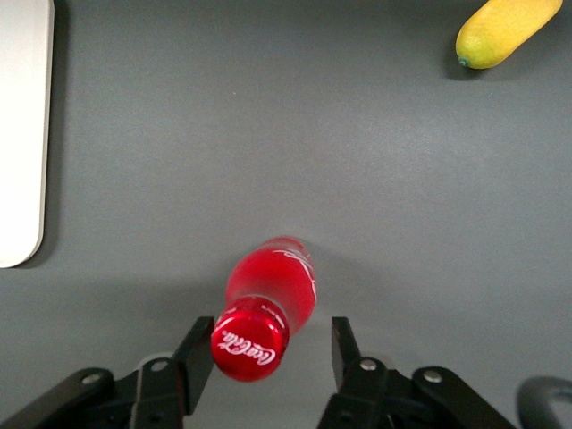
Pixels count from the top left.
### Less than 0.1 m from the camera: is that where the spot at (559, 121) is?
no

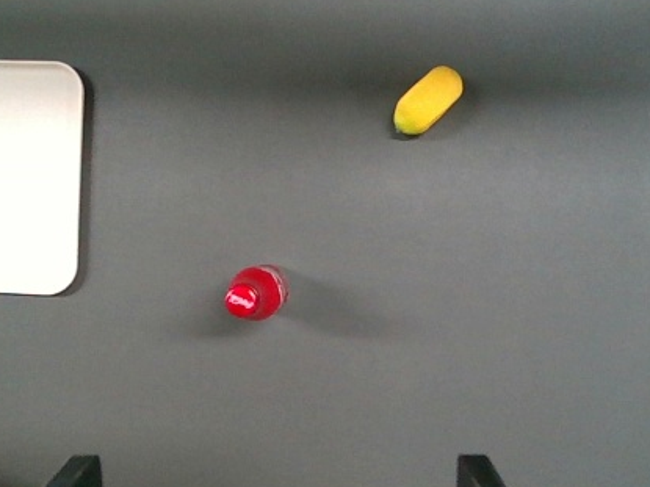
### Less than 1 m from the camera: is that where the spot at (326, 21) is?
yes

